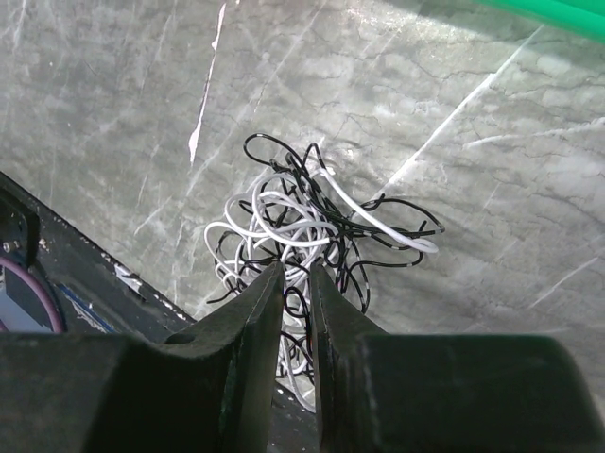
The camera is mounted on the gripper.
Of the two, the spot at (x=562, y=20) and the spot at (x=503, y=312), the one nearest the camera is the spot at (x=562, y=20).
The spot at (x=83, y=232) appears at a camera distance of 29.6 cm.
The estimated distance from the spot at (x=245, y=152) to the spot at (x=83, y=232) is 18.0 cm.
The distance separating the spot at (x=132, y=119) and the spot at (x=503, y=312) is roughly 23.9 cm.
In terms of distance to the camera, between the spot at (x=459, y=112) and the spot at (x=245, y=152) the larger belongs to the spot at (x=245, y=152).
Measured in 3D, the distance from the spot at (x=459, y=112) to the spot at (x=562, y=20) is 4.8 cm.
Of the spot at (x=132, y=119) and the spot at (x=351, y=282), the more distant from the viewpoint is the spot at (x=132, y=119).
